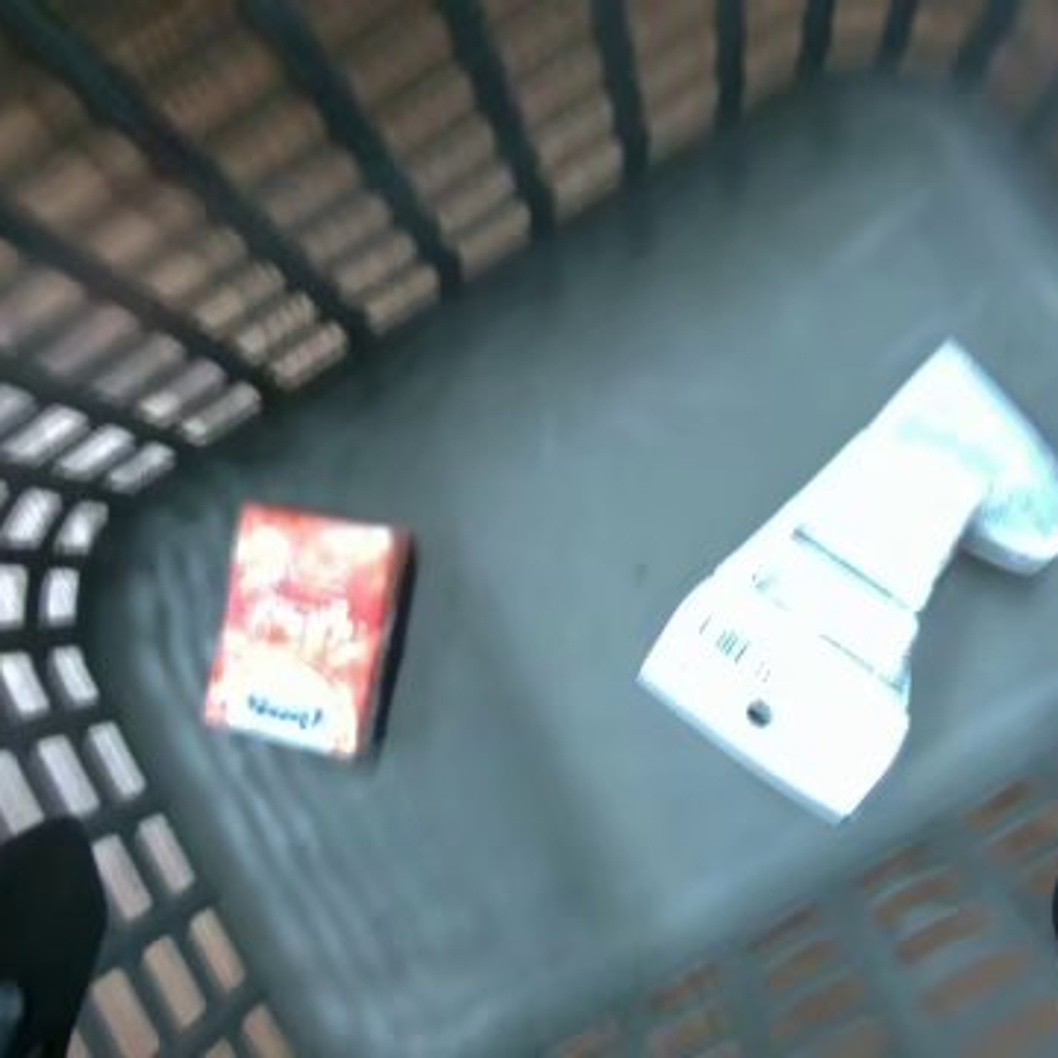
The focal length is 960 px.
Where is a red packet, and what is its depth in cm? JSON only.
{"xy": [318, 568], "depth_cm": 31.1}
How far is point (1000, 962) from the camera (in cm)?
21.3
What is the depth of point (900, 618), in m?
0.29
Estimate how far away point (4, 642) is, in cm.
29.6
